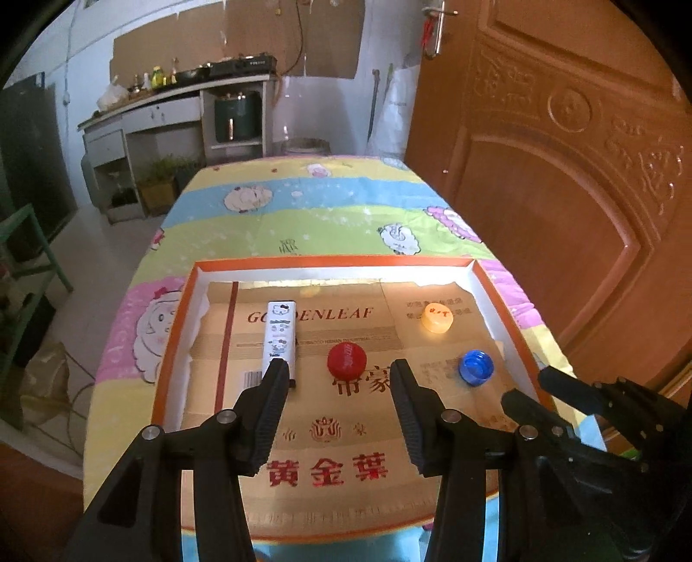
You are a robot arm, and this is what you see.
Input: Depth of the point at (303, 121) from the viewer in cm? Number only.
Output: 151
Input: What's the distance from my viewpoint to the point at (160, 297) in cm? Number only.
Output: 24
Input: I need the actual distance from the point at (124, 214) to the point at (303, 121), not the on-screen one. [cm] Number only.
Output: 135
